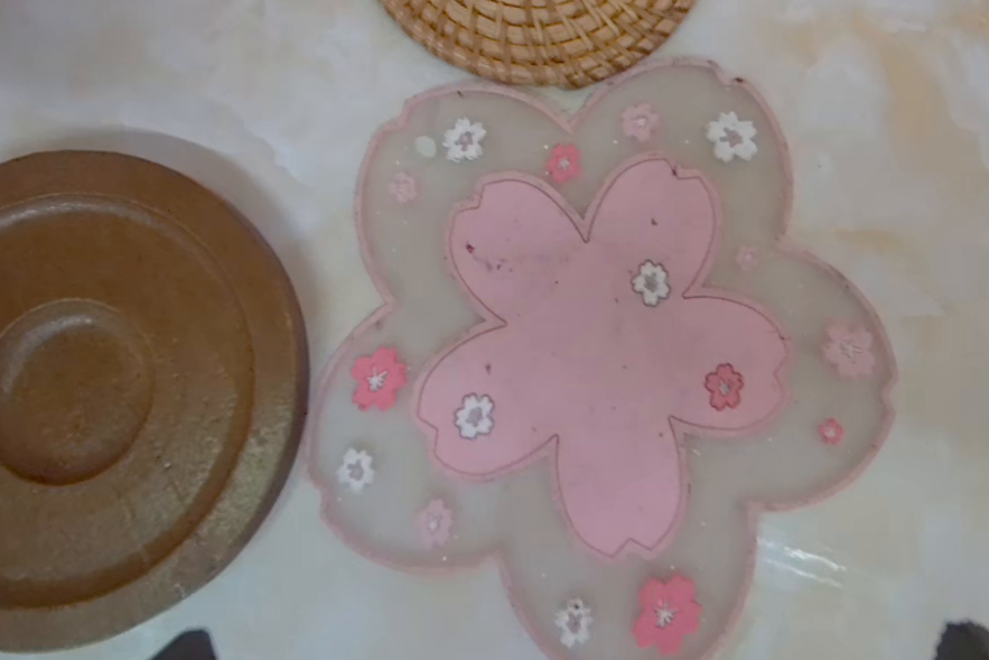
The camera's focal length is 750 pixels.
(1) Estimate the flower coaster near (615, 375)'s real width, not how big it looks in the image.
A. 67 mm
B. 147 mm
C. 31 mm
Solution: B
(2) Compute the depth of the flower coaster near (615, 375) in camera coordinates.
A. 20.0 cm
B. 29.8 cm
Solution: A
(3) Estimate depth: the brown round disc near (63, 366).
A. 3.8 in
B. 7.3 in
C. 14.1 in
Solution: B
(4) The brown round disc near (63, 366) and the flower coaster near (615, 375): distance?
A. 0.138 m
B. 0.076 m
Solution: A
